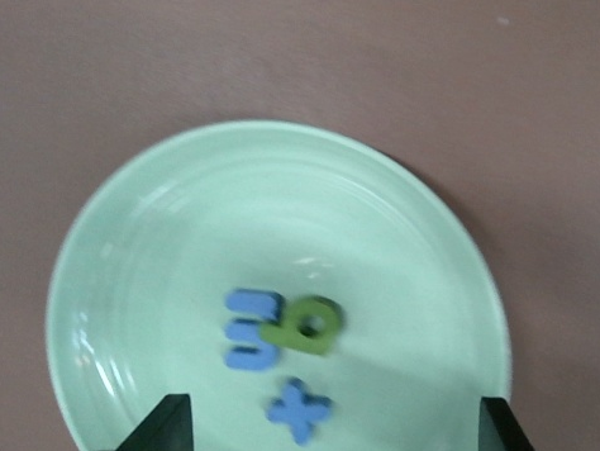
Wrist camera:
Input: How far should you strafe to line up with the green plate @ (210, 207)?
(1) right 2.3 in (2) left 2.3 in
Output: 2
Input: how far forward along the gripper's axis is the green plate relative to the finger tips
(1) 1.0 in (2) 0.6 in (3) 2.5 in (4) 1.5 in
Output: 3
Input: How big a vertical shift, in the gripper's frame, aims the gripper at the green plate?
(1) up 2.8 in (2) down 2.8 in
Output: 1
